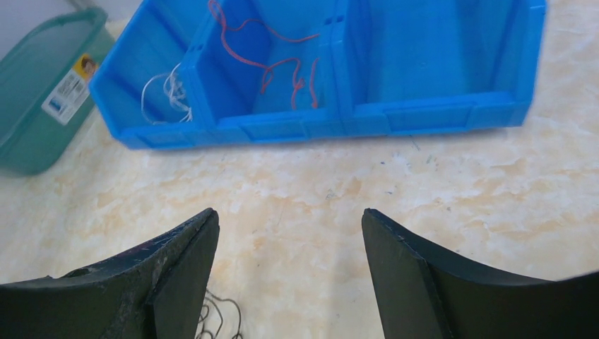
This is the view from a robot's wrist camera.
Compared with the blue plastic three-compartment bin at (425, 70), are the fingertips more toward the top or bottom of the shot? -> Bottom.
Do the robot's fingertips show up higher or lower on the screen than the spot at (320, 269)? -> Higher.
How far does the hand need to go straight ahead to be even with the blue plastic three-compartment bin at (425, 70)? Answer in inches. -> Roughly 9.3 inches.
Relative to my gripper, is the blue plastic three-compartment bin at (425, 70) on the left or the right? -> Right.
